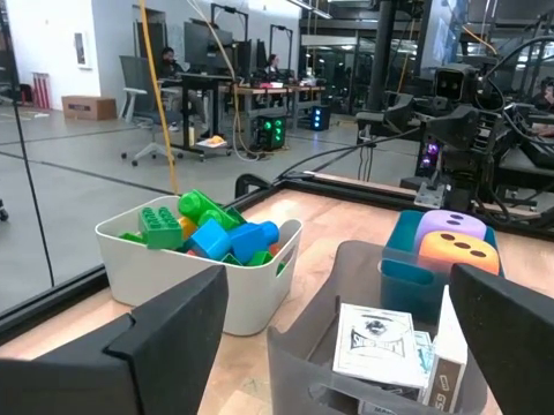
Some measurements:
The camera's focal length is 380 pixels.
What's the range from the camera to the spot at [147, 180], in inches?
About 141.1 inches from the camera.
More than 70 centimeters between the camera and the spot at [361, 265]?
no
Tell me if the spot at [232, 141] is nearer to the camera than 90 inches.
no
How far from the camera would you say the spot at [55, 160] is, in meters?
Estimated at 3.976 meters.
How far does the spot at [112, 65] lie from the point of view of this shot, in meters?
Depth: 5.481 meters.
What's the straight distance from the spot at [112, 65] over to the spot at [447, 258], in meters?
Approximately 6.061 meters.
